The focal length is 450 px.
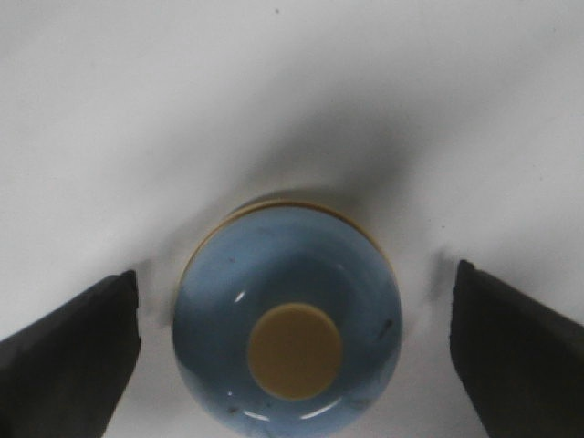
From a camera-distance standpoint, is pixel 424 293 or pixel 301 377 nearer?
pixel 301 377

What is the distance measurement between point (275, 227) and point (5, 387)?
0.208 feet

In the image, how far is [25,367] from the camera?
0.067 metres

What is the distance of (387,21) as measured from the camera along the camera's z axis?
0.141m

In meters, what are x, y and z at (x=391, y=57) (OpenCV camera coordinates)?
(0.031, -0.044, 0.140)

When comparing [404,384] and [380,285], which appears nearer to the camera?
[380,285]

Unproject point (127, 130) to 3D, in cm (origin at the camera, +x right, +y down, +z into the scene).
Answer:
(-5.0, -2.1, 13.6)

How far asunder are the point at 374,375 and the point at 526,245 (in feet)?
0.233

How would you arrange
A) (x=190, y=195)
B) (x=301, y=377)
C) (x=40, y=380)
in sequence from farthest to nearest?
(x=190, y=195) > (x=301, y=377) > (x=40, y=380)

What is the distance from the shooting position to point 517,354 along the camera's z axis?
81 mm

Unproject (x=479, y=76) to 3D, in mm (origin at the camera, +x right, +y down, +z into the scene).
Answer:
(59, -38, 142)

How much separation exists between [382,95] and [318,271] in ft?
0.214

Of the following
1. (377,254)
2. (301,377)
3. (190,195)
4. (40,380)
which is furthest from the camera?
(190,195)

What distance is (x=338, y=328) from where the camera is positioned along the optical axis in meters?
0.099

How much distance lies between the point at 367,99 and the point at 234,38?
4.5cm

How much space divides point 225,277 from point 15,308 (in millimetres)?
74

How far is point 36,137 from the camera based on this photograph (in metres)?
0.135

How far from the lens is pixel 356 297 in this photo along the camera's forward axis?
103mm

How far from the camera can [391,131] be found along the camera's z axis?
0.140 meters

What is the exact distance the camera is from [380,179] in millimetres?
139

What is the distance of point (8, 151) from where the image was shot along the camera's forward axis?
135mm

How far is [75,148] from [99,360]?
2.84 inches
